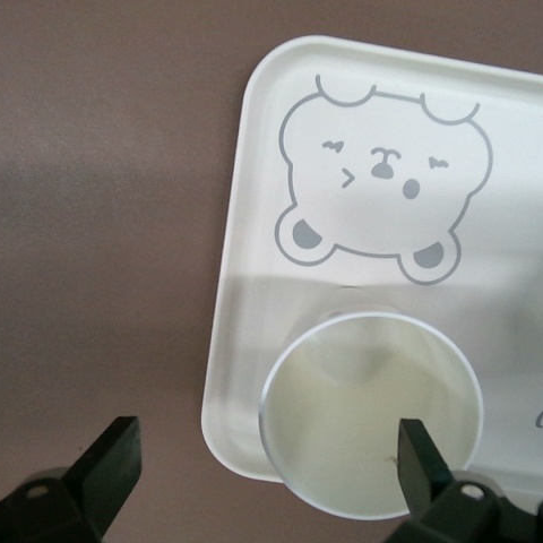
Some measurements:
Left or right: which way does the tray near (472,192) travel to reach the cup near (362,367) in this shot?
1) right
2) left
2) left
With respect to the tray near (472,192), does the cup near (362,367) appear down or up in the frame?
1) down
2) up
1) down
